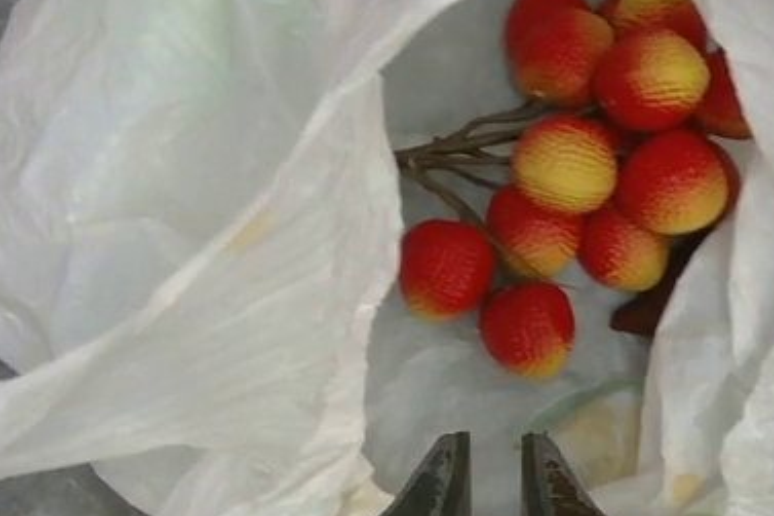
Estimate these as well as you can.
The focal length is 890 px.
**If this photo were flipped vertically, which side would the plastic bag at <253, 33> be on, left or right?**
Left.

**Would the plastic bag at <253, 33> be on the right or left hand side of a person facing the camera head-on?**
Right.

